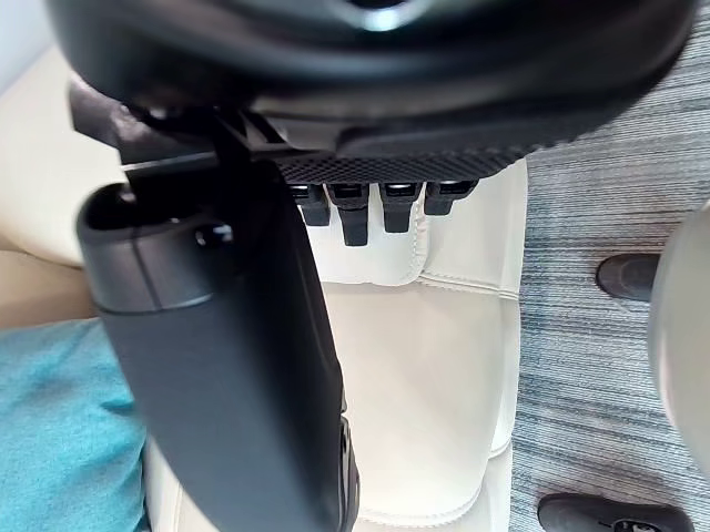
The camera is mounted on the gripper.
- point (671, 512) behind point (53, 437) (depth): 108 mm
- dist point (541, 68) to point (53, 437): 479 mm
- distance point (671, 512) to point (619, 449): 96 mm
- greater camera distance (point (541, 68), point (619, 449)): point (619, 449)
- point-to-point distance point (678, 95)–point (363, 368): 587 mm
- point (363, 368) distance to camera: 252 mm
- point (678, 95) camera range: 463 mm
